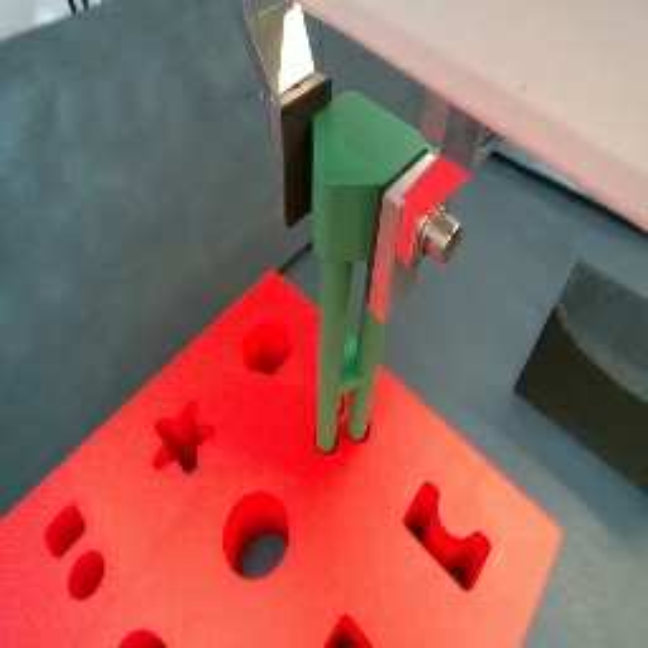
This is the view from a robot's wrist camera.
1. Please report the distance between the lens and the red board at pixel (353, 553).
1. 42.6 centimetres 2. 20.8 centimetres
2
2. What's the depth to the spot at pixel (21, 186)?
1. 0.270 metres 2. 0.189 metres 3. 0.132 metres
1
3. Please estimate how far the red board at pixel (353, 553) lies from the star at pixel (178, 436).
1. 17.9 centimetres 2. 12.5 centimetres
2
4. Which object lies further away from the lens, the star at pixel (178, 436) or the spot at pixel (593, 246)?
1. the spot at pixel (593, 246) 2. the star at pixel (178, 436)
1
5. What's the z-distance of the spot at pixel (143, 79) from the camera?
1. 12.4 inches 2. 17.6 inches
1
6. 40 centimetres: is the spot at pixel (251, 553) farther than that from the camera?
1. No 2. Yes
1
